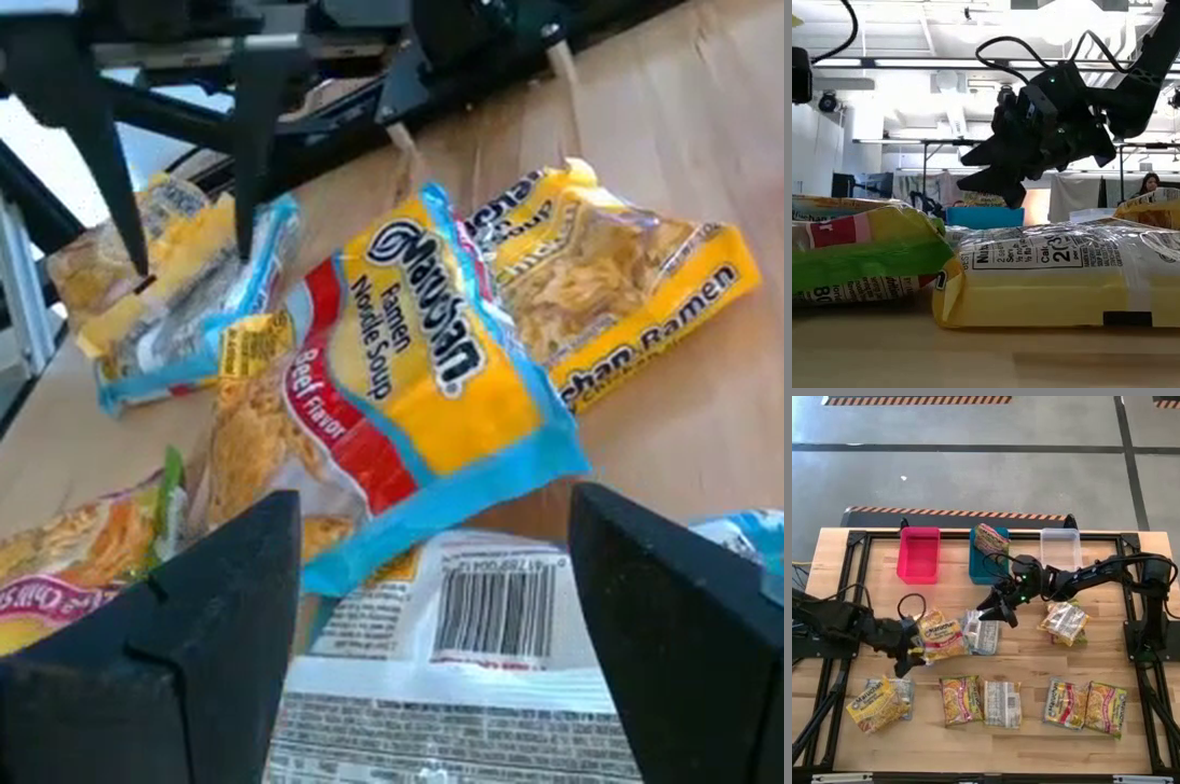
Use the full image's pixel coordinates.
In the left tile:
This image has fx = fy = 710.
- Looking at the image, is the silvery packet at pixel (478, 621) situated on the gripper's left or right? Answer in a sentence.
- Relative to the end effector, the silvery packet at pixel (478, 621) falls on the right.
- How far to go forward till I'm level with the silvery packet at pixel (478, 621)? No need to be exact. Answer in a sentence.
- For the fingertips to be even with the silvery packet at pixel (478, 621), the arm must advance 4 cm.
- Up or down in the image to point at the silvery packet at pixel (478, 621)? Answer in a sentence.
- In my own camera frame, to point at the silvery packet at pixel (478, 621) I have to go down.
